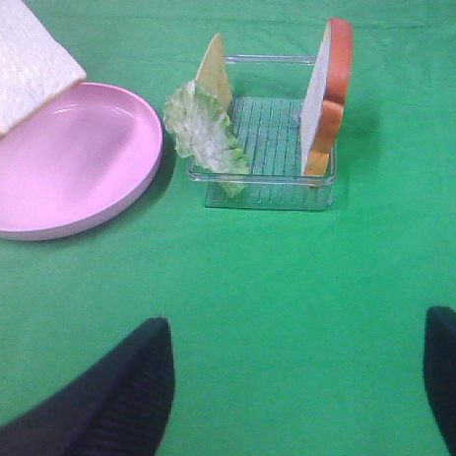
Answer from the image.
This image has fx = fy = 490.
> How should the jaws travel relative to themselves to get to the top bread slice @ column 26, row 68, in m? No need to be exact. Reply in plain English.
0.21 meters to the left, 0.04 meters up and 0.32 meters forward, gripper frame.
